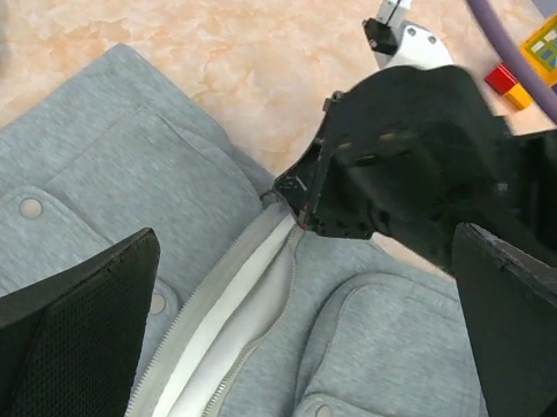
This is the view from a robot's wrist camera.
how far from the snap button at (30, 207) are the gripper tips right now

about 29.5 cm

